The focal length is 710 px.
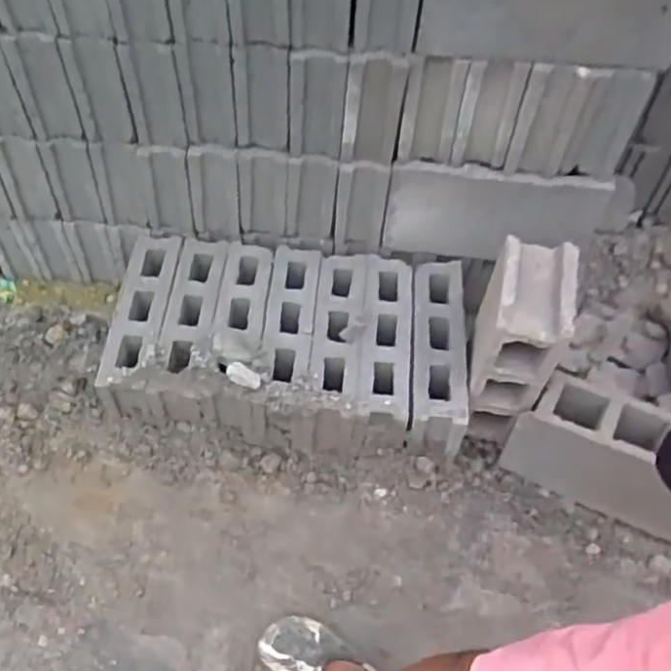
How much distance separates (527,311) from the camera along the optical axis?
120.8 centimetres

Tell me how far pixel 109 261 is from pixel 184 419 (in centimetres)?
49.8

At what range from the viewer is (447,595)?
1294 millimetres

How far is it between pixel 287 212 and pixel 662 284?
98.5 centimetres

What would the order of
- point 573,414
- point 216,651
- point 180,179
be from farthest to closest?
1. point 180,179
2. point 573,414
3. point 216,651

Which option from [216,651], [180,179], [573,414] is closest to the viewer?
[216,651]

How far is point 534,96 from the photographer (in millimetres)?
1302

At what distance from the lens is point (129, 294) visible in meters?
1.448

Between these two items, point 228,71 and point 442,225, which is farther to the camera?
point 442,225

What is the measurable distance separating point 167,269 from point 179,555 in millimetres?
605

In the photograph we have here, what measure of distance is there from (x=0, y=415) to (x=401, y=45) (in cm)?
105.8

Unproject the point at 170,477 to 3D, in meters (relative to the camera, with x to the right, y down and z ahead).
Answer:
(-0.340, 0.294, 1.412)

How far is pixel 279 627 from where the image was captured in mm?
1183

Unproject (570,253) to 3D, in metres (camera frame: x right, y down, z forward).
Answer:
(0.407, -0.136, 1.298)

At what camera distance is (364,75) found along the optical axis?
1.298 metres

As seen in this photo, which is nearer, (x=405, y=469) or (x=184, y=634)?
(x=184, y=634)

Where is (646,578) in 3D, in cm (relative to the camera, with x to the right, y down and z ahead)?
(59.8, 47.4, 136.5)

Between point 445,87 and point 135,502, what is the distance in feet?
3.145

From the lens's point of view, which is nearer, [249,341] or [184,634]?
[184,634]

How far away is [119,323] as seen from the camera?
137.5 cm

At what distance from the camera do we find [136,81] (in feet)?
4.275

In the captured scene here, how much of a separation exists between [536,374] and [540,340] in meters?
0.086

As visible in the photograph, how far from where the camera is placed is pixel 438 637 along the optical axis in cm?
124.3
